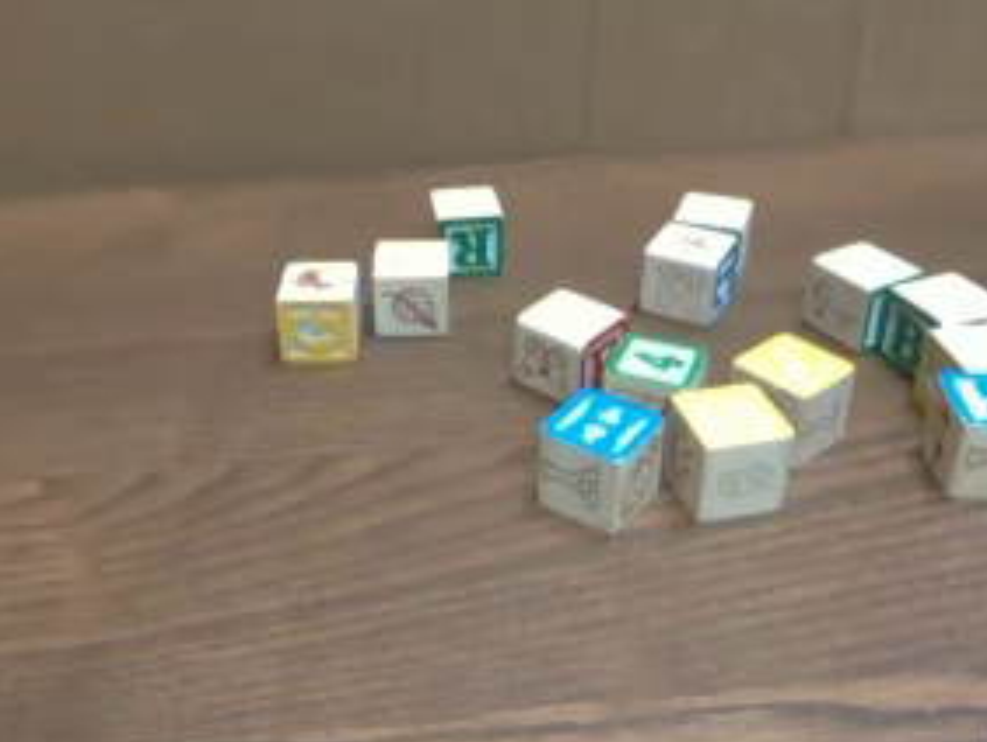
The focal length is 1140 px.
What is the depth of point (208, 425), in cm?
42.4
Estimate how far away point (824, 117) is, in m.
0.637
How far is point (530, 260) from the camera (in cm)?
53.0
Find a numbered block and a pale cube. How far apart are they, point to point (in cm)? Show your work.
Numbered block: pixel (726, 425), depth ≈ 35.9 cm
Pale cube: pixel (572, 330), depth ≈ 41.5 cm
Difference across the image ≈ 5.0 cm
Depth difference = 41.5 - 35.9 = 5.6 cm
Straight-line distance = √(difference across the image² + depth difference²) = √(5.0² + 5.6²) = 7.5 cm
